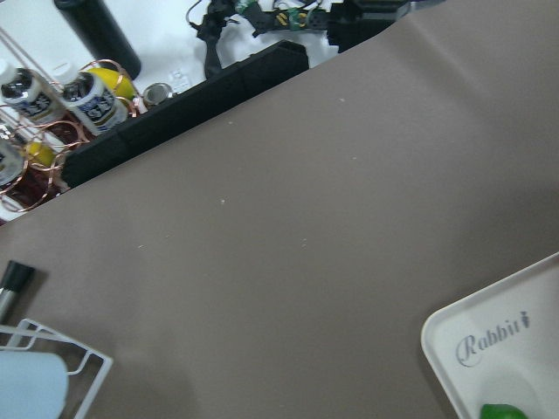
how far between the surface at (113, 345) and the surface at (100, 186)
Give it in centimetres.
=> 22.1 cm
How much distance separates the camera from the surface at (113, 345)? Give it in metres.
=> 0.479 m
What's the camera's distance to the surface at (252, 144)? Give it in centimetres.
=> 56.0 cm
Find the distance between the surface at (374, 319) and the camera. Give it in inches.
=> 17.6 in
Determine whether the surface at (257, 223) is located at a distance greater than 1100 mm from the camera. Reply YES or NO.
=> NO
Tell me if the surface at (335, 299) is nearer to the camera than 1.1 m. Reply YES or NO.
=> YES
